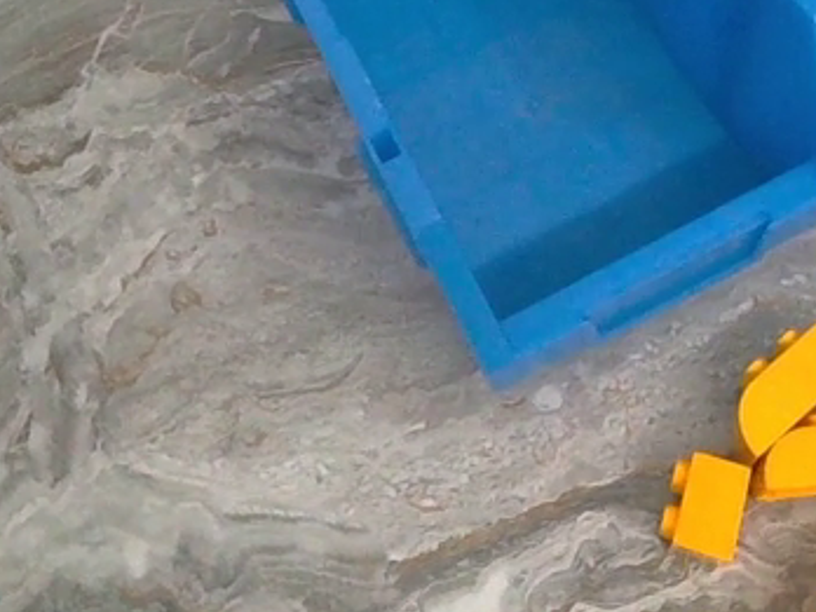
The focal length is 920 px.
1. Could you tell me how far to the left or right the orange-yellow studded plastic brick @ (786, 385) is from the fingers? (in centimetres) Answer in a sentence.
The left-right offset of the orange-yellow studded plastic brick @ (786, 385) with respect to the end effector is 13.3 cm right.
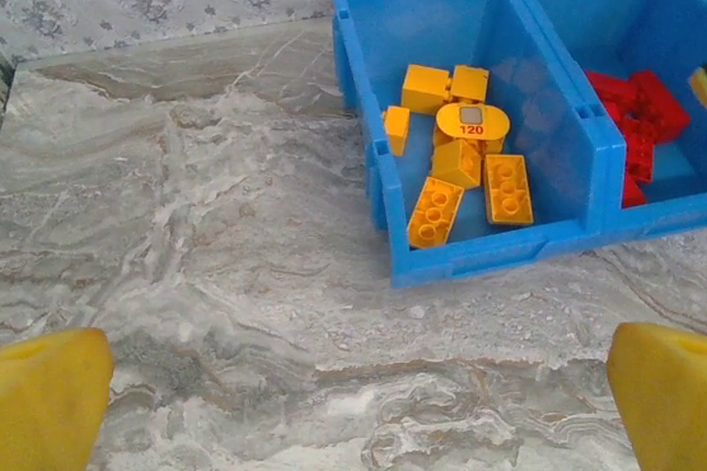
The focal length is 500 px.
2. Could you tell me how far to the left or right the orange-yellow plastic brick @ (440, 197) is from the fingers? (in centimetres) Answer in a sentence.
The left-right offset of the orange-yellow plastic brick @ (440, 197) with respect to the end effector is 7.0 cm right.
